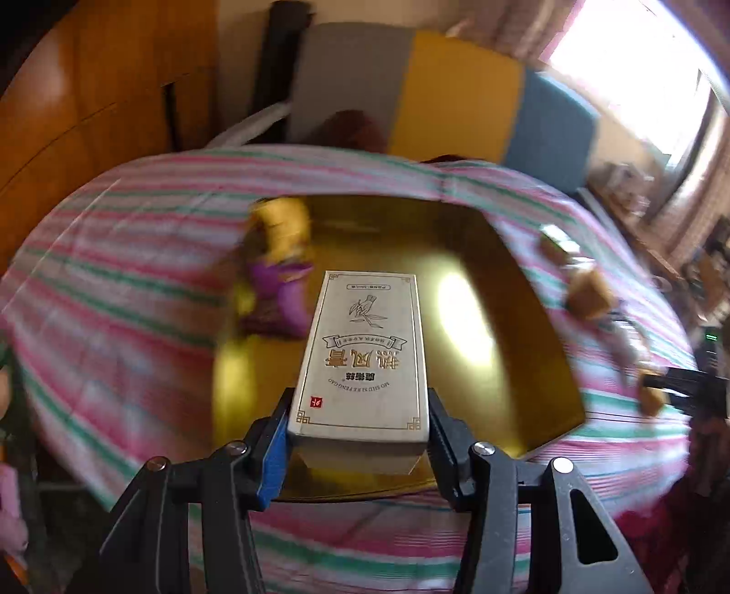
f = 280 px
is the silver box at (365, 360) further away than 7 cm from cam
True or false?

True.

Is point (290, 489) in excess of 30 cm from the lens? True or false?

False.

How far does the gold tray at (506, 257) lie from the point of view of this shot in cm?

27.6 cm.

